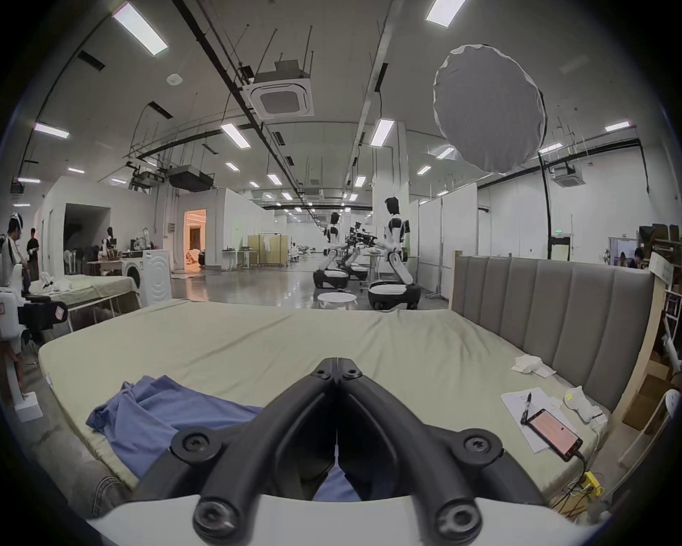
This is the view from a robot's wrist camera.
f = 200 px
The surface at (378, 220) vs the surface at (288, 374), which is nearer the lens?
Of the surface at (288, 374) and the surface at (378, 220), the one nearer the lens is the surface at (288, 374).

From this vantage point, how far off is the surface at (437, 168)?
The surface at (437, 168) has a depth from the camera of 7.5 m.

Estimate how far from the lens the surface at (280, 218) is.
Relative to the camera, the surface at (280, 218) sits at a depth of 8.0 m.

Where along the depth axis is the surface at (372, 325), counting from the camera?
From the lens, the surface at (372, 325) is about 0.9 m away.

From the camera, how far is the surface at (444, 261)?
Along the camera's viewing axis, the surface at (444, 261) is 3.1 m out.

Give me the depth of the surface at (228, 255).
In this image, the depth of the surface at (228, 255) is roughly 6.7 m.

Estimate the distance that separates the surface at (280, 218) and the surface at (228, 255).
The distance separating the surface at (280, 218) and the surface at (228, 255) is roughly 2.6 m.

